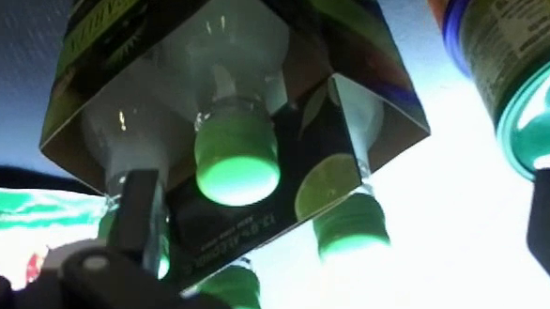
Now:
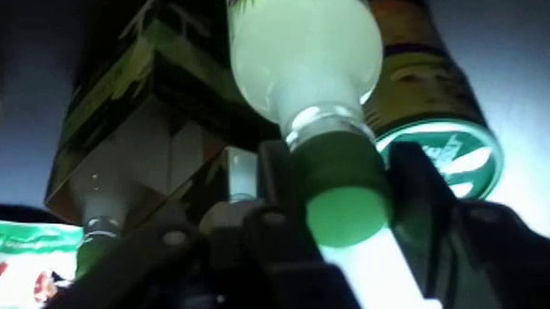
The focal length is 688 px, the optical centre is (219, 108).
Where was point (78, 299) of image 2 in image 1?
on the gripper
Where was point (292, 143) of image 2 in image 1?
moved
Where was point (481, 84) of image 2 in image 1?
out of view
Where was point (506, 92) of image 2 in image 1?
out of view
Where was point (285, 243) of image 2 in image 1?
on the gripper
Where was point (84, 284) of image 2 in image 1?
on the gripper
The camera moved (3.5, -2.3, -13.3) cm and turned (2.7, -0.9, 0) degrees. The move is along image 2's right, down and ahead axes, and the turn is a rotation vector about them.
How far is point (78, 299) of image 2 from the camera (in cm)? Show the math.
Match in image 1: it moves with the camera, so can't triangulate
Depth: about 10.4 cm
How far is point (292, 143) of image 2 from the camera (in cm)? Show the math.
Match in image 1: it moved, so can't triangulate
Depth: about 17.4 cm
